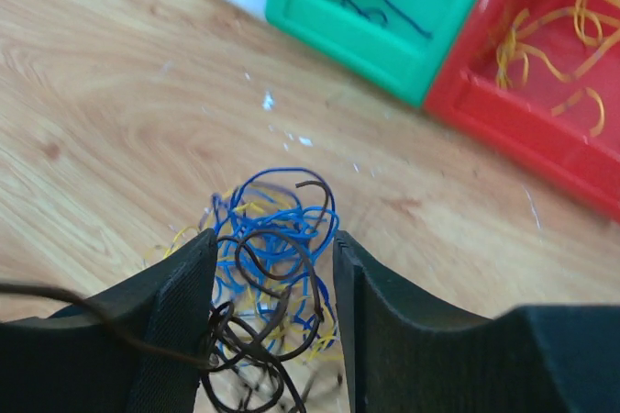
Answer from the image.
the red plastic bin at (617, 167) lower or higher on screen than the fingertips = Higher
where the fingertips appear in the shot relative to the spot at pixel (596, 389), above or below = Above
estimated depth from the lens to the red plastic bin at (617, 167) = 18 centimeters
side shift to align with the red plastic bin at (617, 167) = Right: 15 centimeters
